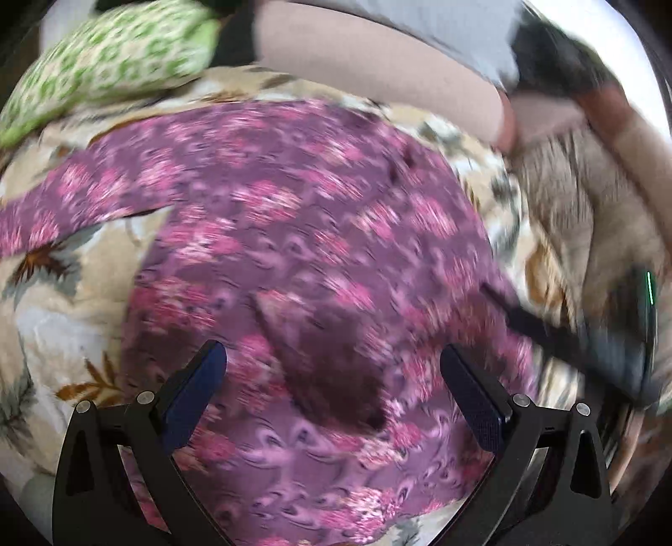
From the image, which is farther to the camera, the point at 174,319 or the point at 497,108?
the point at 497,108

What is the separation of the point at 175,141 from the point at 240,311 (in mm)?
237

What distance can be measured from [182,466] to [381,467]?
147 mm

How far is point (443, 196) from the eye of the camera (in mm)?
306

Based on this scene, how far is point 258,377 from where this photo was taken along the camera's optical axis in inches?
6.71

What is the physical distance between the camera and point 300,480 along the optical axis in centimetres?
14.3

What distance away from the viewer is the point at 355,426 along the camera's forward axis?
0.175 meters

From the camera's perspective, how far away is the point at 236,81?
0.357 metres

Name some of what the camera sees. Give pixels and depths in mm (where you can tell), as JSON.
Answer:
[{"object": "leaf-print blanket", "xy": [55, 303]}, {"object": "purple floral garment", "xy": [294, 235], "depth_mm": 250}, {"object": "green checked pillow", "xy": [105, 66]}]

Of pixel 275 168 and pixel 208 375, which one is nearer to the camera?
pixel 208 375

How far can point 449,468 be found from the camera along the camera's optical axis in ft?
0.576

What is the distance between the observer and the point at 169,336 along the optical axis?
156mm

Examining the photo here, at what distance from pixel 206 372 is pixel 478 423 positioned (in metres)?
0.106

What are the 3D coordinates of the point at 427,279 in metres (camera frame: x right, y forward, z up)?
(0.103, 0.267, -0.005)

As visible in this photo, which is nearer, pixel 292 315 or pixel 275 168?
pixel 292 315

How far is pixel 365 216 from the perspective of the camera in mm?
289

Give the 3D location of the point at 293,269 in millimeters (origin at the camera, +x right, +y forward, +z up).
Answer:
(-35, 230, 5)

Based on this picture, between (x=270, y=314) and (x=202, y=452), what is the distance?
0.121m
